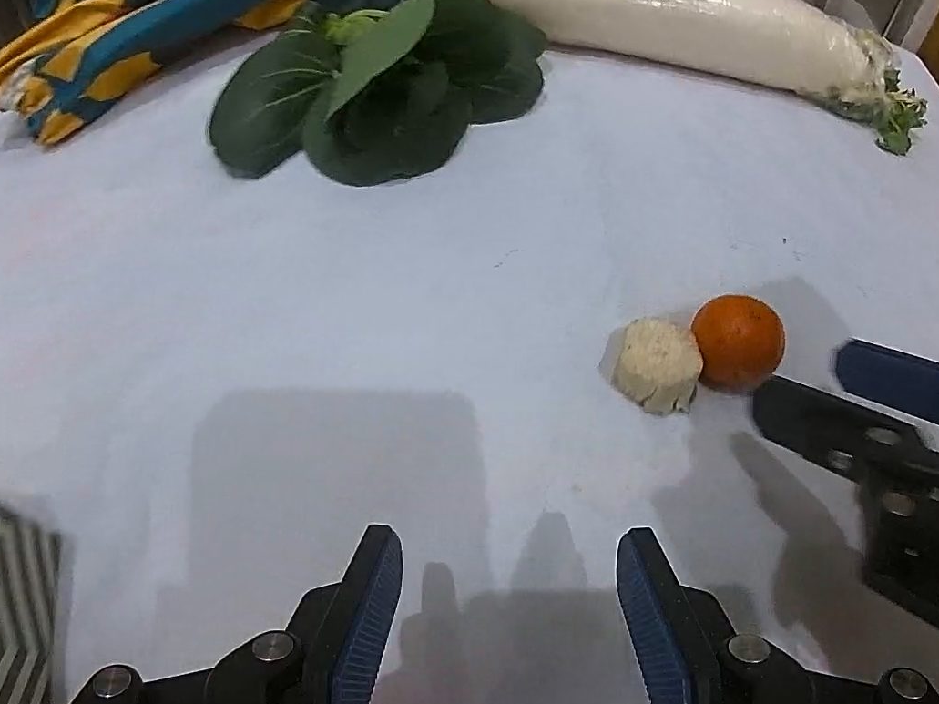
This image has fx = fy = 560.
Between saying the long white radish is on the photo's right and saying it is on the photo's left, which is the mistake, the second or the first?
the second
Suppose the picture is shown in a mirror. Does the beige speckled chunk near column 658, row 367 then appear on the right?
no
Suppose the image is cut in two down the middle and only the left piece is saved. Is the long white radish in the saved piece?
no
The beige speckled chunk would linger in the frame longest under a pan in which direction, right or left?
right
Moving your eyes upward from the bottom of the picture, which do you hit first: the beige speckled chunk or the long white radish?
the beige speckled chunk
